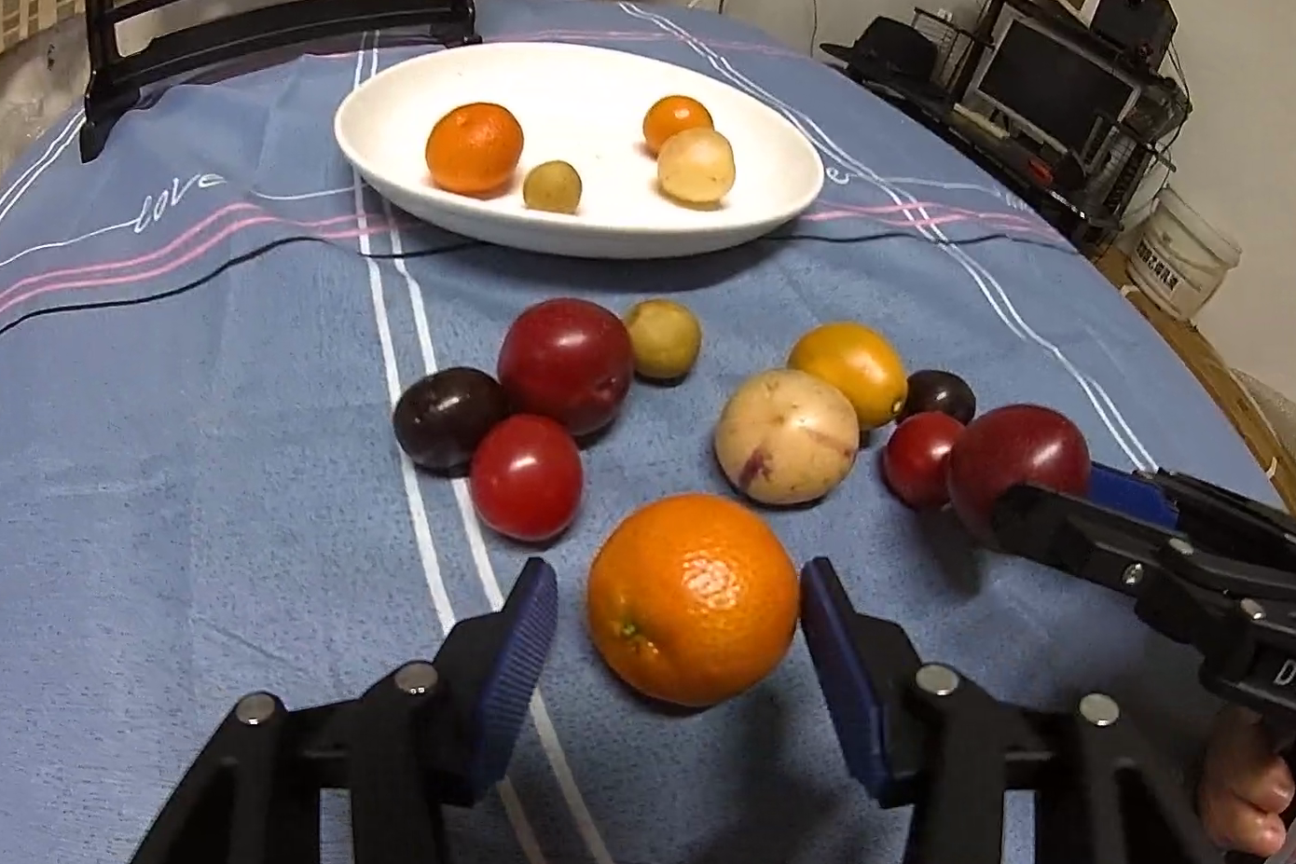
The orange lies at roughly 101 millimeters from the camera.
The width of the orange is 44 millimeters.
